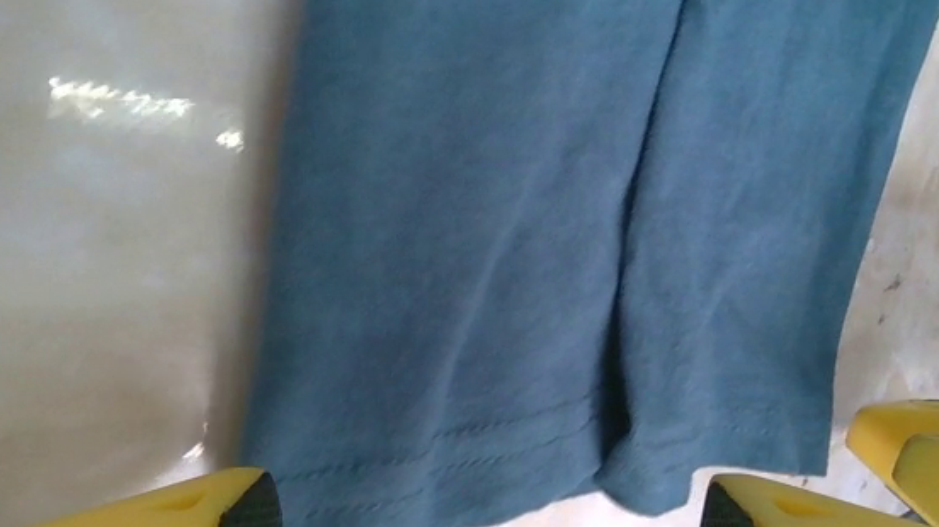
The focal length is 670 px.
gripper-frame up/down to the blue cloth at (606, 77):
4.5 centimetres up
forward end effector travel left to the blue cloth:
7.2 centimetres
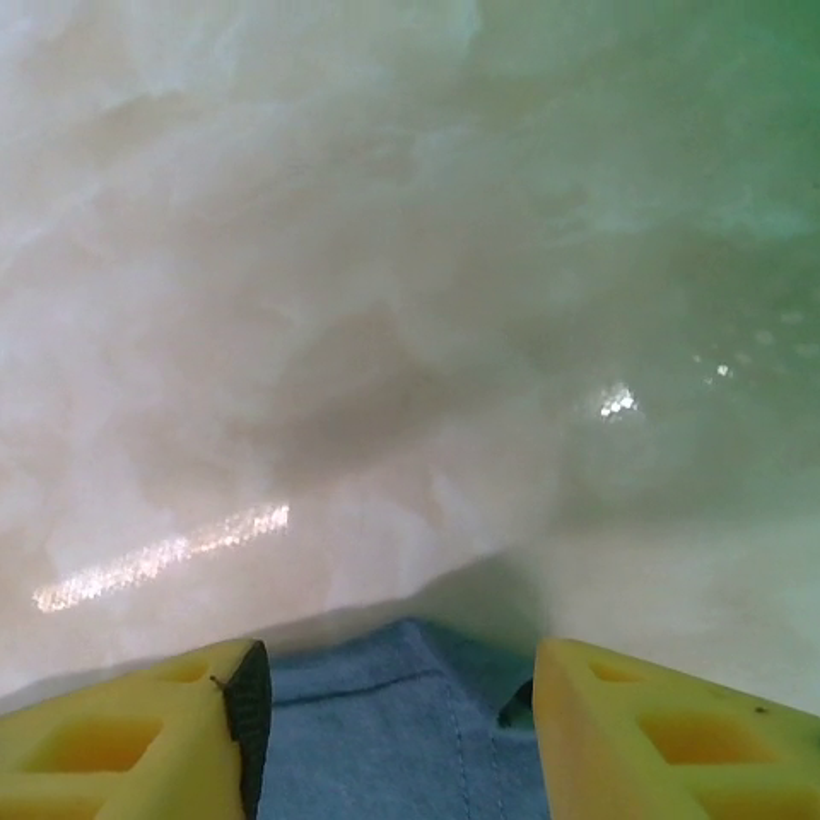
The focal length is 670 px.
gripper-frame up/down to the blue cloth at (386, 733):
3.1 centimetres down
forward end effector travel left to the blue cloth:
1.5 centimetres
